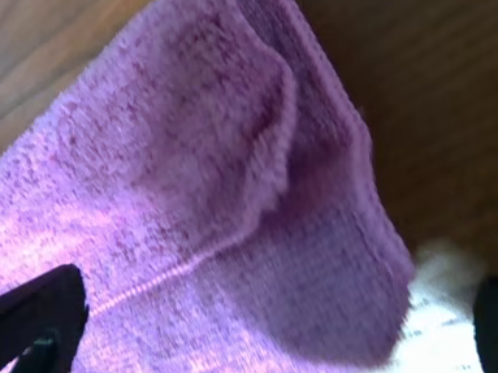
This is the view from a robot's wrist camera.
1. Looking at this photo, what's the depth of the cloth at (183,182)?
approx. 108 mm
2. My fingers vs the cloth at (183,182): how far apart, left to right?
24 mm left
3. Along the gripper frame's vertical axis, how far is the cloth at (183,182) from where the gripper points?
19 mm up
